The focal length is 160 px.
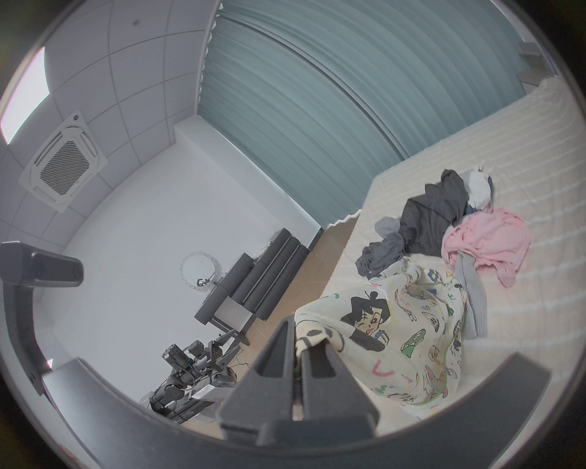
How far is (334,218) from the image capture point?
229.4cm

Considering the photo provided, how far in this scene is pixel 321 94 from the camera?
1.117 meters

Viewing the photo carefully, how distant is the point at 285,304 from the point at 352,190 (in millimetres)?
1582

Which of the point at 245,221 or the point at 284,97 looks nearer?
the point at 284,97

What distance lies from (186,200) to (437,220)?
2662mm

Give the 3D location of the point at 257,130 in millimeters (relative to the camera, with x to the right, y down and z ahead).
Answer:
(-453, -1334, 1773)

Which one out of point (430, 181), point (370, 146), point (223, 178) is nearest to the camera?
point (430, 181)

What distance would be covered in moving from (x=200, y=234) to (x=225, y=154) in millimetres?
1227

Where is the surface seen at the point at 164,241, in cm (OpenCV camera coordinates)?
(-176.1, 9.0, 180.0)

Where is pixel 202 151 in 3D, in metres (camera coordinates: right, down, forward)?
(-1.308, -1.202, 1.941)

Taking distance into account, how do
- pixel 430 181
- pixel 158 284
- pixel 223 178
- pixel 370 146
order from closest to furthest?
pixel 430 181 < pixel 370 146 < pixel 158 284 < pixel 223 178

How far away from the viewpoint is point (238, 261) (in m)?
1.914

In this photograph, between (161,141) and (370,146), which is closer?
(370,146)

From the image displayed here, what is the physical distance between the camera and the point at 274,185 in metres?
2.337

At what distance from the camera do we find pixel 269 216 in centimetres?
228.1

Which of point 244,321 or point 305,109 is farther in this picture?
point 244,321

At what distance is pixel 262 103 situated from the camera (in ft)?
4.751

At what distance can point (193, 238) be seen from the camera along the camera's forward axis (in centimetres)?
199.2

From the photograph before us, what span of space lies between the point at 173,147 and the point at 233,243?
1.999m

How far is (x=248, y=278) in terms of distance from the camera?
190.7 cm

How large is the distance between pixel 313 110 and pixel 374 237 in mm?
1346

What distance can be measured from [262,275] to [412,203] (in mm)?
1876

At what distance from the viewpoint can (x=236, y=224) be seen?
2312 mm
